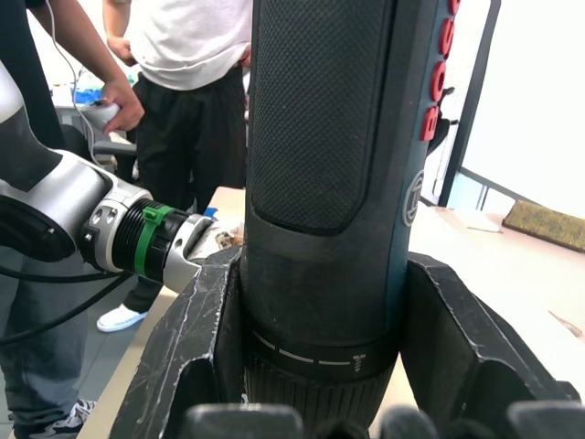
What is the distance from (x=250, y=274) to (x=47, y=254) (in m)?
0.24

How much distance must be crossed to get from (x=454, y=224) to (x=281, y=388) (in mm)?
616

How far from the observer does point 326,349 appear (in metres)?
0.07

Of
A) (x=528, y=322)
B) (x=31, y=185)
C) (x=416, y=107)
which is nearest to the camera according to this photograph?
(x=416, y=107)

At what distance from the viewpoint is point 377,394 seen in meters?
0.08

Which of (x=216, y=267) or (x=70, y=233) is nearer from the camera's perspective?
(x=216, y=267)

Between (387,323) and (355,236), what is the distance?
0.02 meters

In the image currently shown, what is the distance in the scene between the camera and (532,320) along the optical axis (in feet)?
1.19

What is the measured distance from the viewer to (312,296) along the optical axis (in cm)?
6.9

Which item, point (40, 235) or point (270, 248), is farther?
point (40, 235)

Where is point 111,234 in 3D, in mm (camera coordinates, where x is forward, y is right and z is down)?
(250, -127, 12)

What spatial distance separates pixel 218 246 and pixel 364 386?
0.19 meters

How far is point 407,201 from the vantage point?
0.216 feet

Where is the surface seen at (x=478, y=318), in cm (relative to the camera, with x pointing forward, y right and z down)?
(6.3, 3.3, 1.8)

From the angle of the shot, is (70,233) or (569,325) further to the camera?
(569,325)

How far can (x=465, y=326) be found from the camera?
0.06 metres

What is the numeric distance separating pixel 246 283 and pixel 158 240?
7.74 inches

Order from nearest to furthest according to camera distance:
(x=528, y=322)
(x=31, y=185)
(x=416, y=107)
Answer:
(x=416, y=107) → (x=31, y=185) → (x=528, y=322)

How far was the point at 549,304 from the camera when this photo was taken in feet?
1.32

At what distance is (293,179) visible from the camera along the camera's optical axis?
6.3 cm

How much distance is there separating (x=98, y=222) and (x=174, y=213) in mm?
51

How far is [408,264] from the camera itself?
82mm

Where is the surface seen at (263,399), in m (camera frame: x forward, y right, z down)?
(0.085, -0.007, 0.043)
